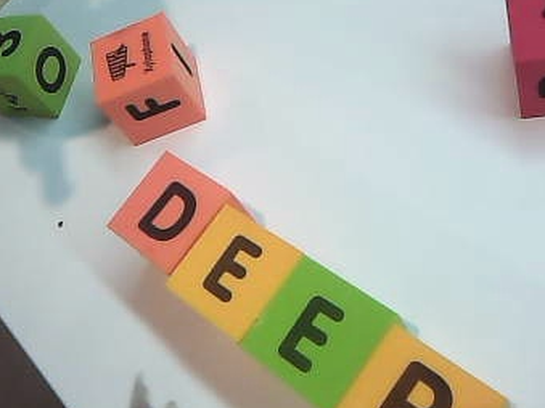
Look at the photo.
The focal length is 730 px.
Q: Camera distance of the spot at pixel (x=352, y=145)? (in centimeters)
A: Around 41.0 cm.
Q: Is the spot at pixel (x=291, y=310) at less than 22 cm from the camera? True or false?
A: false
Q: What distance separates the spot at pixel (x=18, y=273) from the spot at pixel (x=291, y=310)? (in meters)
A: roughly 0.204 m
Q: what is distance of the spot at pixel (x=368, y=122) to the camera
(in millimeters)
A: Roughly 413 mm from the viewpoint.
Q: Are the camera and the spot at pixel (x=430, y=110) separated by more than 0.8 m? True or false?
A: false
